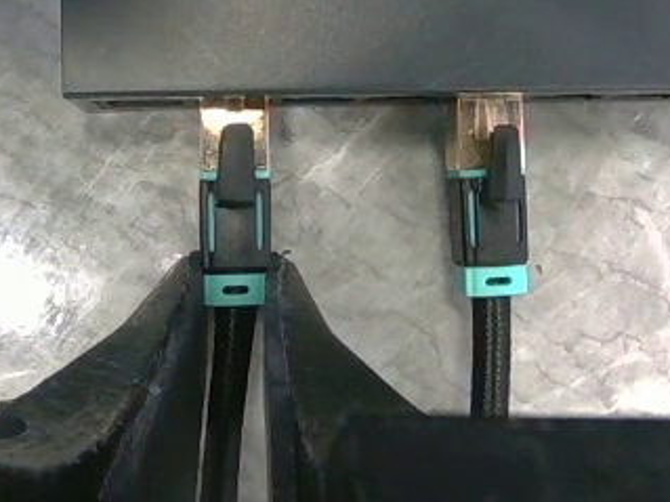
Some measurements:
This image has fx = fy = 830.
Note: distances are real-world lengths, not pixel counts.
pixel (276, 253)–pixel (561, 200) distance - 5.6 cm
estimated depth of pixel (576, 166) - 16.2 cm
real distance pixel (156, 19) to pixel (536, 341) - 9.2 cm
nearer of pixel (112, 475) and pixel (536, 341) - pixel (112, 475)
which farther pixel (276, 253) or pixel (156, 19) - pixel (276, 253)
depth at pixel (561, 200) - 16.2 cm
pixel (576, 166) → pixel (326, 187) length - 4.9 cm
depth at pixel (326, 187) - 15.5 cm
